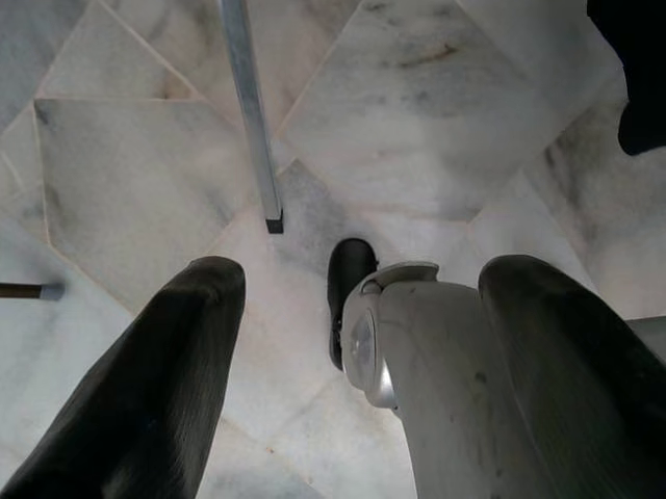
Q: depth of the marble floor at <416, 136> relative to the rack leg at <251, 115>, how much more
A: The marble floor at <416, 136> sits 0.236 m further back.
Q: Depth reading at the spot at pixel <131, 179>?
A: Roughly 0.598 m.
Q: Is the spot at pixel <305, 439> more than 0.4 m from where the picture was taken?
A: yes
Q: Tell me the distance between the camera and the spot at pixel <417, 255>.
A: Approximately 0.612 m.
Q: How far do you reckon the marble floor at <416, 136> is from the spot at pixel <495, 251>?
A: Straight line: 0.201 m.
